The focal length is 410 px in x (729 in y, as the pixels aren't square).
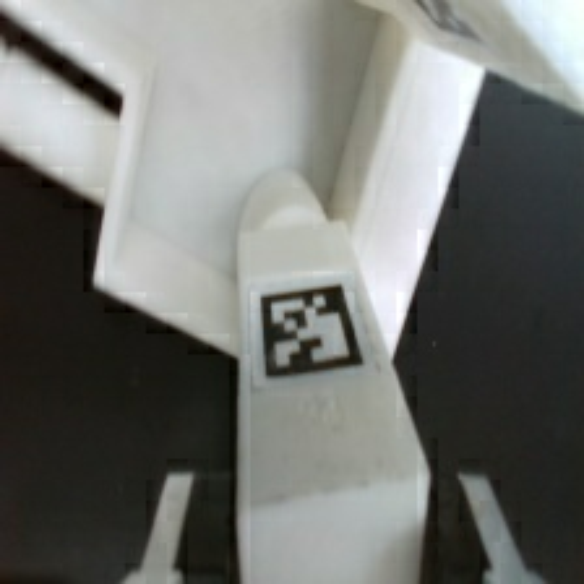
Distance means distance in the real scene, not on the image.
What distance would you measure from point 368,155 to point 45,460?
0.133 meters

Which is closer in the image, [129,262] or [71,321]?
[129,262]

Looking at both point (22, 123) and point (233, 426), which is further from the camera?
point (233, 426)

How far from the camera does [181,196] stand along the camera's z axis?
14.0 centimetres

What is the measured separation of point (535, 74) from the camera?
6.7 cm

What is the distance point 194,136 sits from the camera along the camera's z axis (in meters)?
0.136

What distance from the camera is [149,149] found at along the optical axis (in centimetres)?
13.5

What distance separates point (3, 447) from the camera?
0.494 ft

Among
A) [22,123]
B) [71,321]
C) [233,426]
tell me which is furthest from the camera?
[233,426]

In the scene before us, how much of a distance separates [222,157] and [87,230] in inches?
1.86

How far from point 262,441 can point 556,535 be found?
0.212 meters

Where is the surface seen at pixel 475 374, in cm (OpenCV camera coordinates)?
(7.9, 2.1, 18.1)

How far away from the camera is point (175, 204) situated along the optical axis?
0.140 metres

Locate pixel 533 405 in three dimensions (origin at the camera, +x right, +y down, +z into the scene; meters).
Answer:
(0.110, 0.031, 0.191)

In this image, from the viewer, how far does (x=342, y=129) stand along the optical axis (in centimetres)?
14.4

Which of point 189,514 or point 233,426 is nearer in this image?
point 189,514

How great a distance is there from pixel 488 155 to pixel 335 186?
61mm

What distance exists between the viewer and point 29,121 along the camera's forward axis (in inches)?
4.49

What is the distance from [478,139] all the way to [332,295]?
0.097 metres

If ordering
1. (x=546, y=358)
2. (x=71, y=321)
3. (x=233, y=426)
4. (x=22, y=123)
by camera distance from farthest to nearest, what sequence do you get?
1. (x=546, y=358)
2. (x=233, y=426)
3. (x=71, y=321)
4. (x=22, y=123)

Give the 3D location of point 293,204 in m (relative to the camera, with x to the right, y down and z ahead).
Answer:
(-0.001, -0.014, 0.126)

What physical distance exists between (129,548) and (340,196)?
11.8 centimetres

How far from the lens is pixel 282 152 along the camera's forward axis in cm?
14.2
